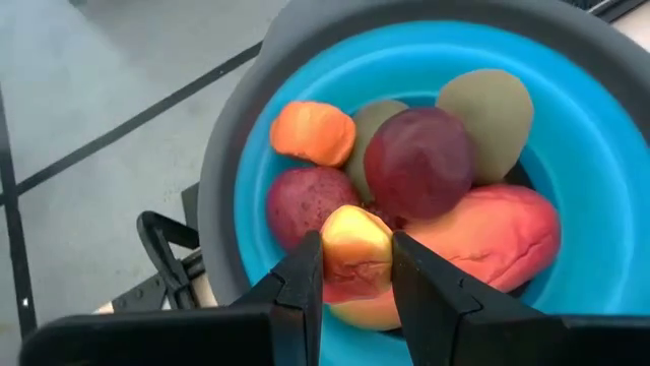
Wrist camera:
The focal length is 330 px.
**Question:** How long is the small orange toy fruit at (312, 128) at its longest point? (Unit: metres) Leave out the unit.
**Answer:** 0.042

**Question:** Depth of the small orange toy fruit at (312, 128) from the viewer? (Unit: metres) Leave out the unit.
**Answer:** 0.153

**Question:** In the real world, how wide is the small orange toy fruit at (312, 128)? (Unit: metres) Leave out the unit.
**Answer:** 0.028

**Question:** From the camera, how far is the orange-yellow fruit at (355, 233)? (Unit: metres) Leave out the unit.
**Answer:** 0.099

